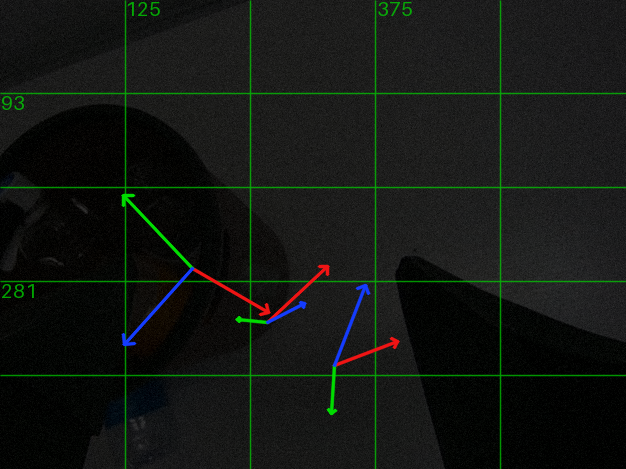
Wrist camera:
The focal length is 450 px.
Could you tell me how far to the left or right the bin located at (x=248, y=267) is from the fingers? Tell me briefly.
Should be 15 mm left.

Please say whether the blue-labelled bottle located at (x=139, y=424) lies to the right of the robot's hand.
no

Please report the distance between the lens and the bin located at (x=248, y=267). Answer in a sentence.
I'd say 332 mm.

